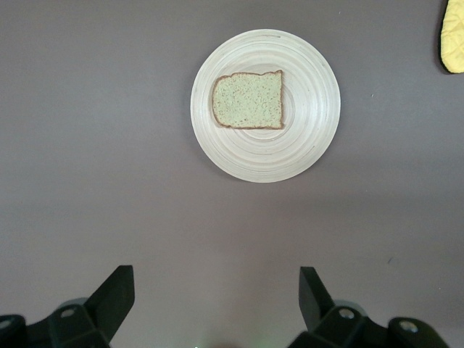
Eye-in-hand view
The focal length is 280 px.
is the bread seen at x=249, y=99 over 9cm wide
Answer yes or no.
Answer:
yes
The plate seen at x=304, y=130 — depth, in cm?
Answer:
It's 58.6cm away.
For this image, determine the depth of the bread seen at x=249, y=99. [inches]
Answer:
The bread seen at x=249, y=99 sits about 22.4in away.
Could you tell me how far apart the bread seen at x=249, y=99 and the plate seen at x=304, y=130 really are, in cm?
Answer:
Just about 13.2cm.
